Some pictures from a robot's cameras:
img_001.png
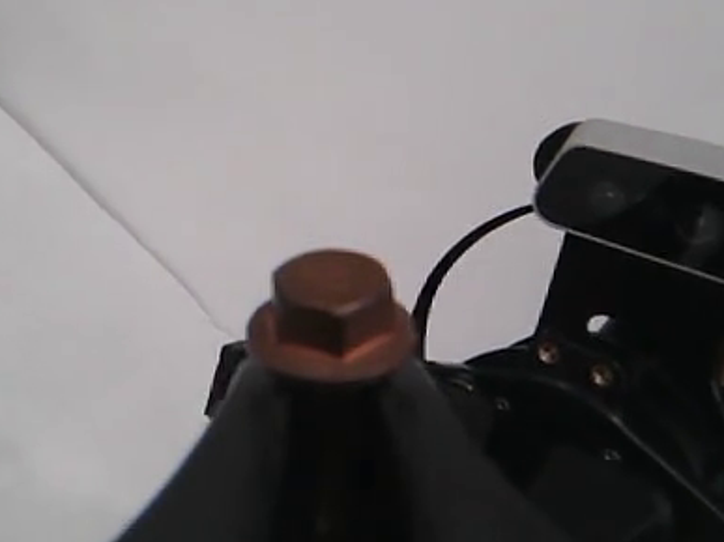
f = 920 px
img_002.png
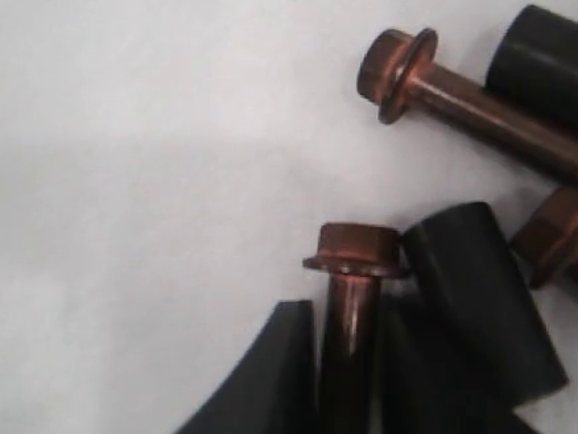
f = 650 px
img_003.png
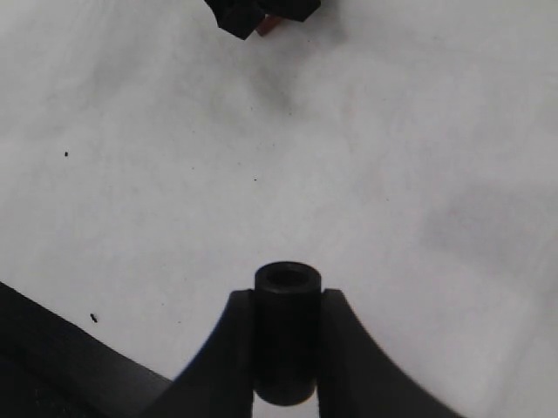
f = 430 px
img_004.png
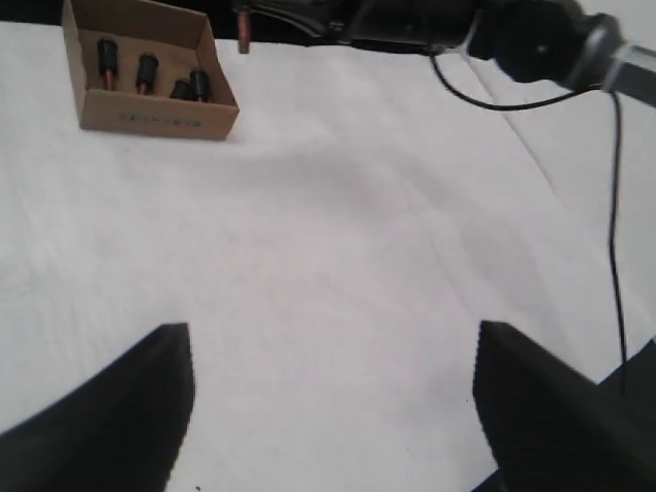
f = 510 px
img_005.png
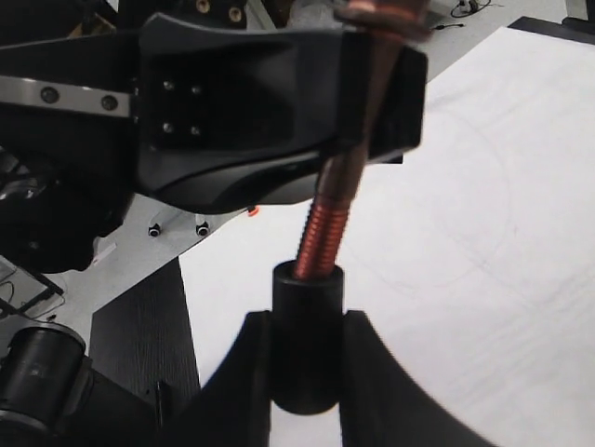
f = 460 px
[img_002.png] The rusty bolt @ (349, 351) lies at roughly 109 mm from the camera.
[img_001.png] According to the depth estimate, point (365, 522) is 108 mm from the camera.
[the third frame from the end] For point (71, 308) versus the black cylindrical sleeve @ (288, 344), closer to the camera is the black cylindrical sleeve @ (288, 344).
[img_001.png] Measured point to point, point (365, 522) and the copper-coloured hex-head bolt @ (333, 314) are 25 mm apart.
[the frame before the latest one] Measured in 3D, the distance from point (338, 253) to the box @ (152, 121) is 233 mm.
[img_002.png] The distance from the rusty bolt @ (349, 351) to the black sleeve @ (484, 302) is 24 mm.
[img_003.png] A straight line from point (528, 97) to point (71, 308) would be 376 mm long.
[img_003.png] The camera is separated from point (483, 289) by 288 mm.
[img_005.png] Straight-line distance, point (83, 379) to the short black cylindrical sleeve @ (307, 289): 403 mm.
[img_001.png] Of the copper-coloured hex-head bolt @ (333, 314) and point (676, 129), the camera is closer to the copper-coloured hex-head bolt @ (333, 314).
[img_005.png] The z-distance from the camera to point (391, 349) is 410 mm.
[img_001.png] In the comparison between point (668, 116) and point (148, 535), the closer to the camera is point (148, 535).
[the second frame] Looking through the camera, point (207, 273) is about 132 mm away.
